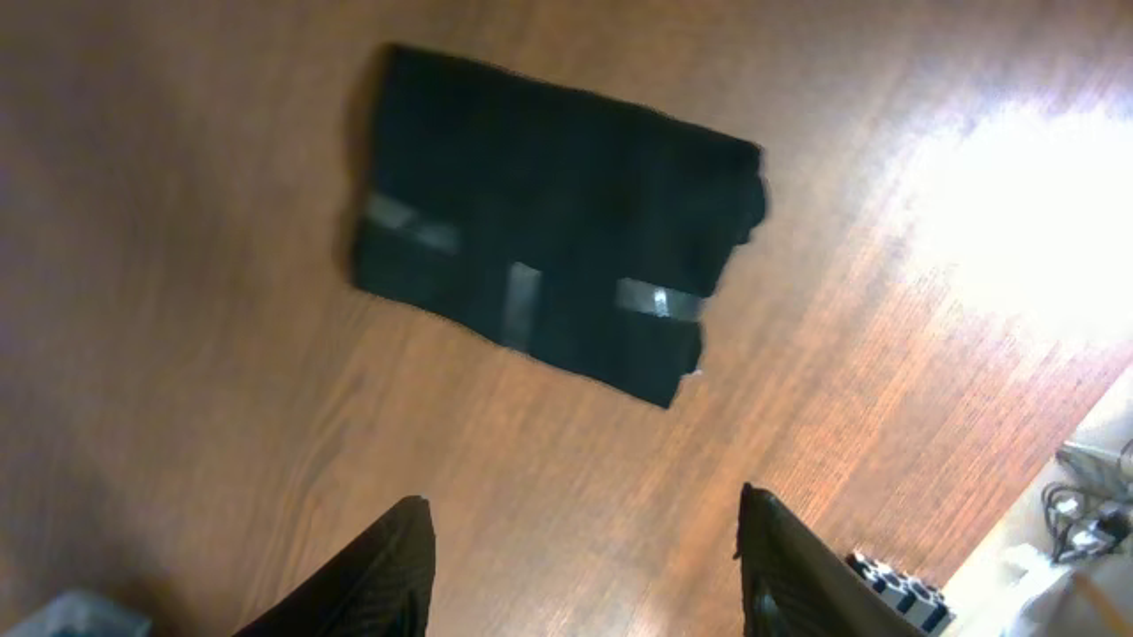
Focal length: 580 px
Input: To pick up the black cloth located at [553, 179], how wide is it across?
Output: 17 cm
Input: Camera-to-black cloth located at [553, 179] range?
Output: 26 cm
